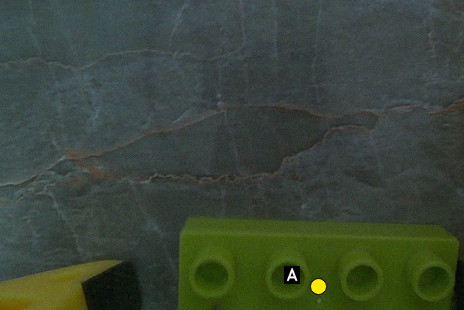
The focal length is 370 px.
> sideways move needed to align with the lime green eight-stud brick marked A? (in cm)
Roughly 0.6 centimeters right.
